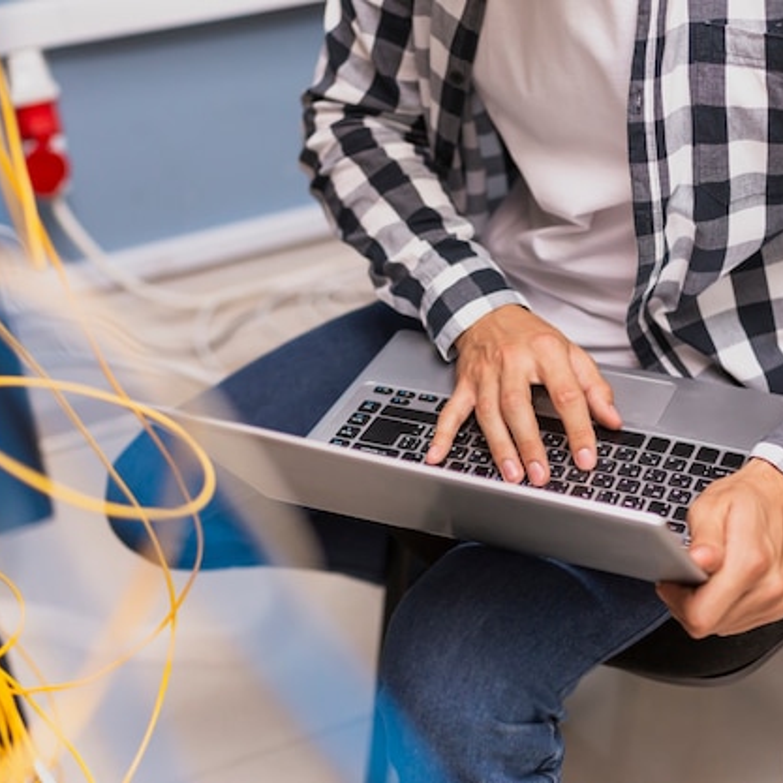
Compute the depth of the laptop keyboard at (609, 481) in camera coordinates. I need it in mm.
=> 1464 mm or so.
